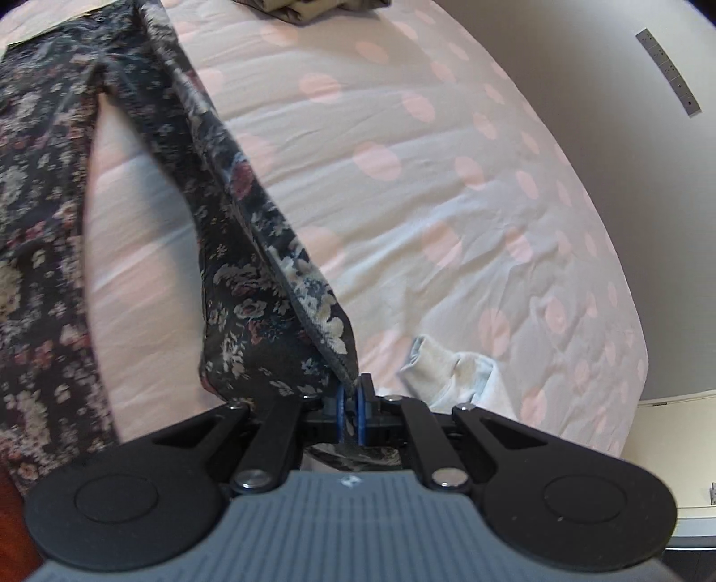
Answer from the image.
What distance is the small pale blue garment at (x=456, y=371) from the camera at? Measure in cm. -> 31.0cm from the camera.
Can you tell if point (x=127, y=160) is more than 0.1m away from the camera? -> yes
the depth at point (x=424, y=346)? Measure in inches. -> 12.6in from the camera.
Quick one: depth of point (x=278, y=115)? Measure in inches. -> 13.9in or so.
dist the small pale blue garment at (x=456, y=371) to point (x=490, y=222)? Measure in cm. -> Somewhere around 25.0cm.
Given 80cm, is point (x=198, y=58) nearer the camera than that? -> yes
